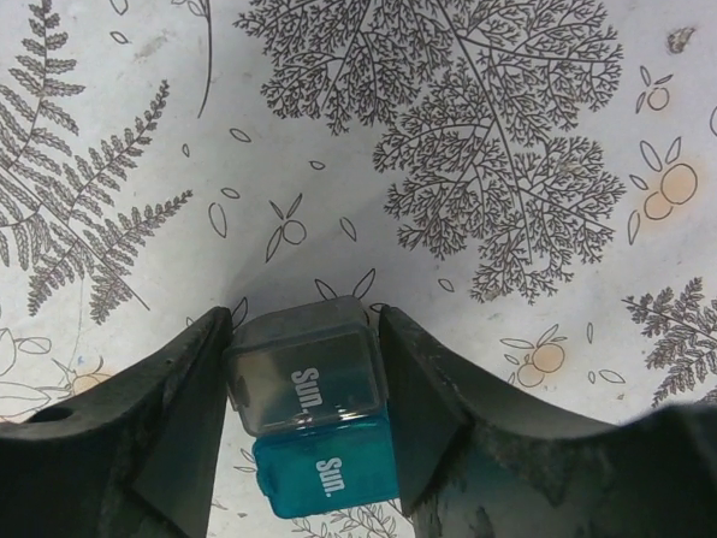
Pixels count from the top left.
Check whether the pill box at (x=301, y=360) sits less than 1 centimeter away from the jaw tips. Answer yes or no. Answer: no
